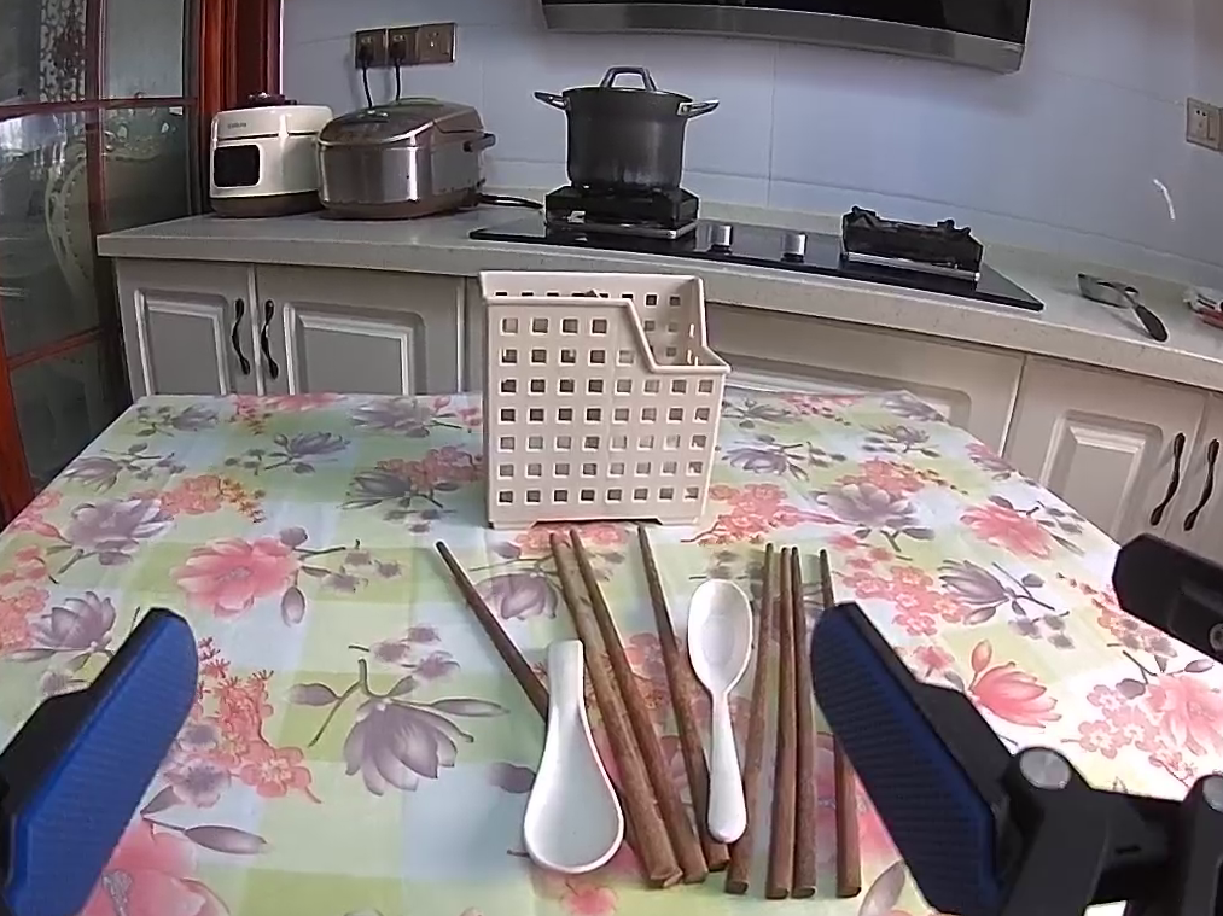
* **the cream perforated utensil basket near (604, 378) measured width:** 0.142 m
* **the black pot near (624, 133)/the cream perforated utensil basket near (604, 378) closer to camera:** the cream perforated utensil basket
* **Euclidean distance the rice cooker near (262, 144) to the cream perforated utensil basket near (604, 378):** 1.142 m
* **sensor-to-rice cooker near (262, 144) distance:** 1.320 m
